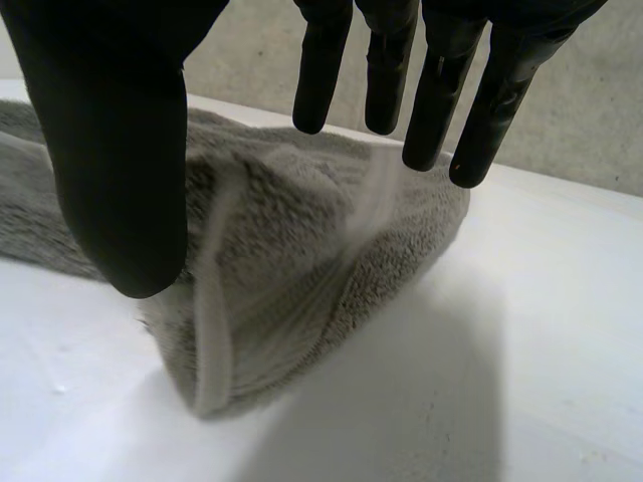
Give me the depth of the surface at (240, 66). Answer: 75.8 cm
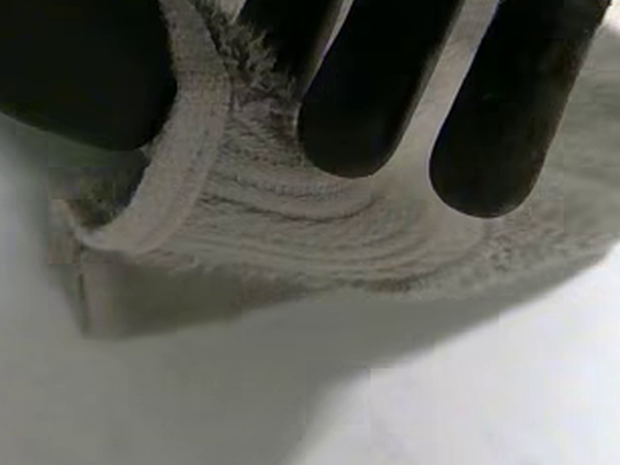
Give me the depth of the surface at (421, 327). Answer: 22.1 cm
